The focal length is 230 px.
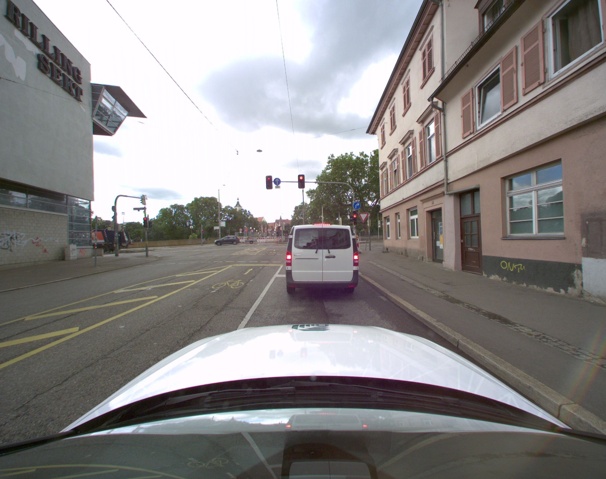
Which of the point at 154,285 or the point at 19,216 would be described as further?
the point at 19,216

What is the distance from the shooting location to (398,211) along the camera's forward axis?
50.4 feet

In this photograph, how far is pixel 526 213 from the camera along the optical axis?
622 centimetres

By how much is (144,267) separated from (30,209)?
8796 mm

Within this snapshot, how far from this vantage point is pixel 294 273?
18.2 ft

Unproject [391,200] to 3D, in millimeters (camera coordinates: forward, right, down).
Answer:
(16583, 6159, -2722)

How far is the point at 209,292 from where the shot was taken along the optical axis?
6463 mm

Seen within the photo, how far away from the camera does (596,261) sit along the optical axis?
4606 millimetres

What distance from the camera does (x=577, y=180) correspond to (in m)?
4.91

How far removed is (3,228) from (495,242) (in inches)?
922

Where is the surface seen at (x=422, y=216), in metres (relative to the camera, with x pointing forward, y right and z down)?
(11.76, 5.99, -1.10)

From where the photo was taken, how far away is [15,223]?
13.2m

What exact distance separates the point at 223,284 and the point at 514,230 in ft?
29.7

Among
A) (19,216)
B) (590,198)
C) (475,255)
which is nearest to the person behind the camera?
(590,198)

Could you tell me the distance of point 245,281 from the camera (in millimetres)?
7888

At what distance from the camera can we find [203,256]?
57.9 feet

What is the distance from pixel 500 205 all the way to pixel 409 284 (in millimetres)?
3632

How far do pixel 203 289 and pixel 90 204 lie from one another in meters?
20.3

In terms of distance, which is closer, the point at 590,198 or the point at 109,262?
the point at 590,198

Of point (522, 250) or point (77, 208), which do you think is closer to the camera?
point (522, 250)

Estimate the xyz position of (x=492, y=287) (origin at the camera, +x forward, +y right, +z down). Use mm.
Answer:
(6142, 5025, 1328)

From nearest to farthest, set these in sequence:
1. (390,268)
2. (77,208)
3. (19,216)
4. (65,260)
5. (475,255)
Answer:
(475,255), (390,268), (19,216), (65,260), (77,208)

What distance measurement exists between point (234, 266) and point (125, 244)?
34.8m
